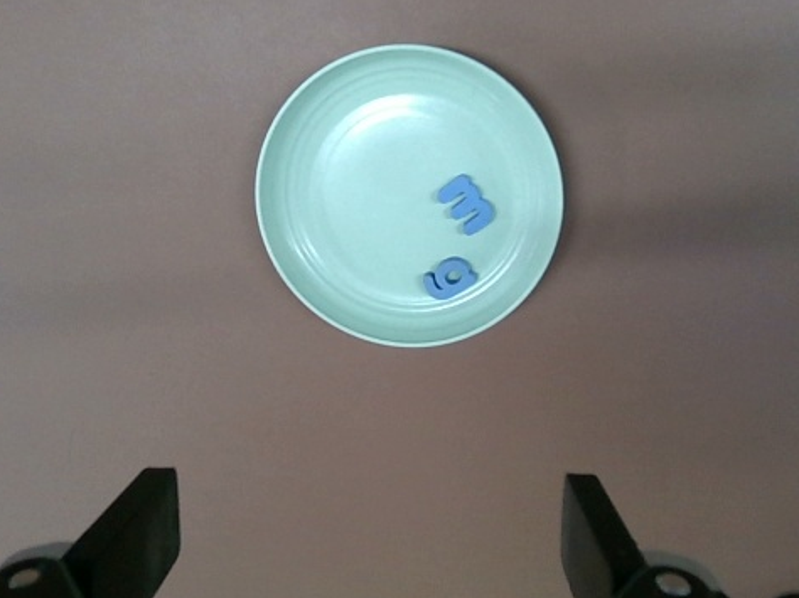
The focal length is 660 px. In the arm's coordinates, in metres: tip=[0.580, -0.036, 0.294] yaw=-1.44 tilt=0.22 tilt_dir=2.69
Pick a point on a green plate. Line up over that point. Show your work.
Green plate: at (358, 186)
Spot straight below the gripper: (449, 236)
Gap right in the image ≈ -0.062 m
Gap up in the image ≈ 0.035 m
Image right, in the arm's axes = (cos(yaw), sin(yaw)) = (cos(-1.44), sin(-1.44)) = (0.130, -0.991)
Image up, in the arm's axes = (-sin(yaw), cos(yaw)) = (0.991, 0.130)
Move = gap right · image right + gap up · image up = -0.062 · (0.130, -0.991) + 0.035 · (0.991, 0.130) = (0.027, 0.066) m
Target = tip + move = (0.580, -0.036) + (0.027, 0.066) = (0.607, 0.030) m
Length of the move = √(0.027² + 0.066²) = 0.071 m
Lined up already (within 0.02 m)? 0.071 ≥ 0.02, so no
